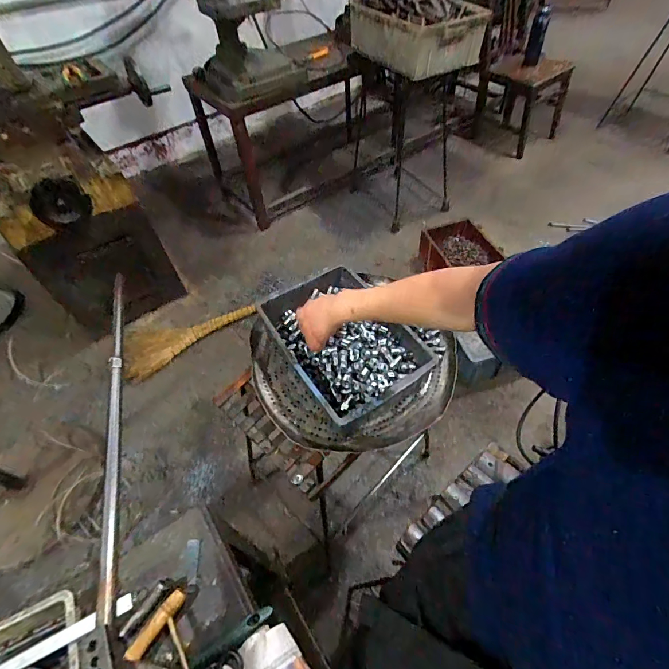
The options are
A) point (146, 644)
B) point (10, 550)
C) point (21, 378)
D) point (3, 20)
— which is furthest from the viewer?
point (3, 20)

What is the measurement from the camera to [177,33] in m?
2.03

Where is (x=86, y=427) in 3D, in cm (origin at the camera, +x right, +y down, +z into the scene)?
(-87.1, 32.6, 134.8)

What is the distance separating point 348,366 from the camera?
65.1 centimetres

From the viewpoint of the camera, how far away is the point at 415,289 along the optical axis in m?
0.47

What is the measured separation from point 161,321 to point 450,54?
1637 mm

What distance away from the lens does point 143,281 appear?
5.329 ft

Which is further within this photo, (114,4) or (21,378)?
(114,4)

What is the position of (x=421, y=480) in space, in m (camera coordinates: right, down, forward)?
(0.279, 0.469, 1.227)

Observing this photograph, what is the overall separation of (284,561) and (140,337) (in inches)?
40.20

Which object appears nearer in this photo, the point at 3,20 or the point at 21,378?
the point at 21,378

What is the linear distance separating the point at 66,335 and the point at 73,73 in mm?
983

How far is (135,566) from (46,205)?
3.730 ft

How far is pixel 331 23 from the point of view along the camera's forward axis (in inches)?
86.75

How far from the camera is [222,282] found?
1.89 metres

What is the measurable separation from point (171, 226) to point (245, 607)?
1.76 meters

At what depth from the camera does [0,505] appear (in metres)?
1.22

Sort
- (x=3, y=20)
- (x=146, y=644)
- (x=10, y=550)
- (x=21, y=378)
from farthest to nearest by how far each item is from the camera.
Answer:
(x=3, y=20)
(x=21, y=378)
(x=10, y=550)
(x=146, y=644)

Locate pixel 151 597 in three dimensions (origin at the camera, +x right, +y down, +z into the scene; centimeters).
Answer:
(-22.3, 32.0, 46.6)

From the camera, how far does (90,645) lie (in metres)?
0.33

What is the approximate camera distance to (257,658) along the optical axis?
0.41 meters

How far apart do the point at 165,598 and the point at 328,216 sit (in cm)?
190.4

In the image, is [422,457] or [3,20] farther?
[3,20]
